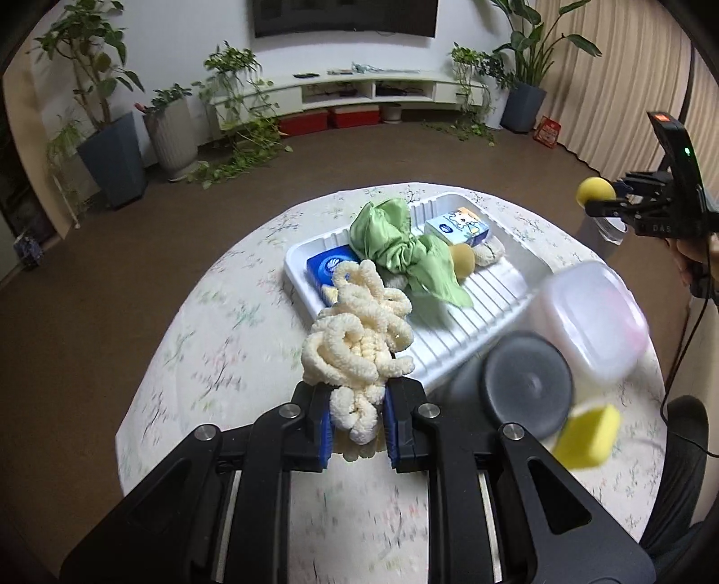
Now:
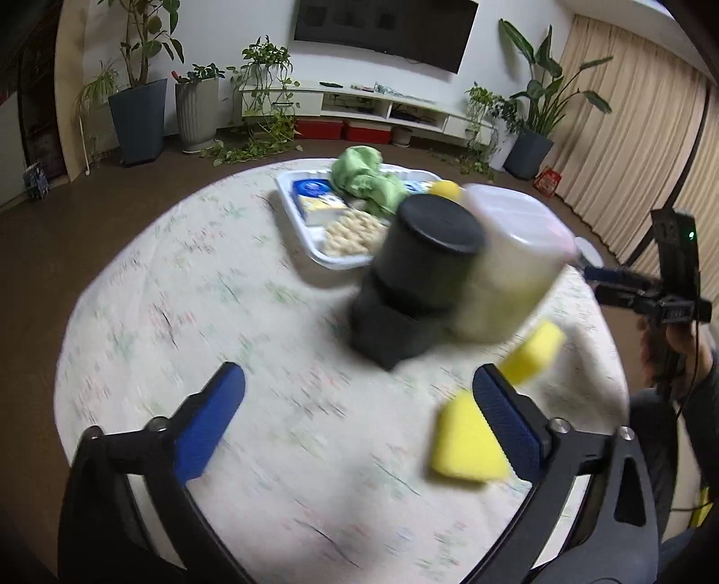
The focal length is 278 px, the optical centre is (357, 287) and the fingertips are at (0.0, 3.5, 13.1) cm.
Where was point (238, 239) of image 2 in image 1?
[264, 359]
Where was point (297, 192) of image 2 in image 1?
[316, 281]
